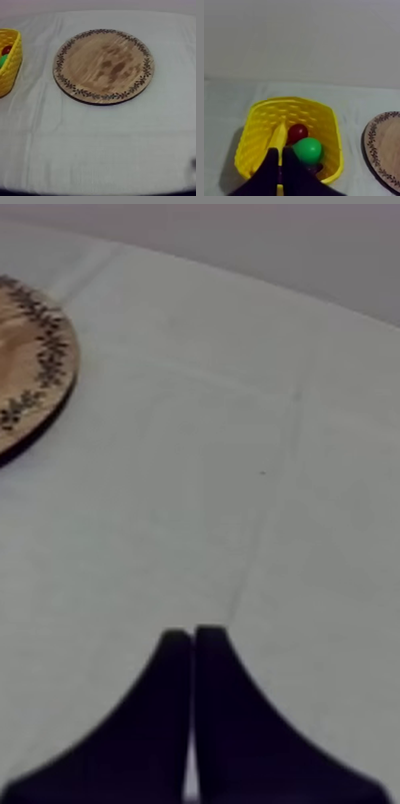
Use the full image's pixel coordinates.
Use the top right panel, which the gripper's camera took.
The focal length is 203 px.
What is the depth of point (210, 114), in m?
0.564
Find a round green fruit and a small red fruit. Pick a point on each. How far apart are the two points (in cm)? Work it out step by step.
Round green fruit: at (308, 150), depth ~ 38.7 cm
Small red fruit: at (298, 132), depth ~ 45.3 cm
Difference in the image plane ~ 3.0 cm
Depth difference = 45.3 - 38.7 = 6.6 cm
Distance = sqrt(difference in the image plane**2 + depth difference**2) = sqrt(3.0**2 + 6.6**2) = 7.2 cm
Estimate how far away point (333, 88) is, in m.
0.666
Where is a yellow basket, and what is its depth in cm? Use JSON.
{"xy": [257, 112], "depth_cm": 43.6}
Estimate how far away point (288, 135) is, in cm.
46.8
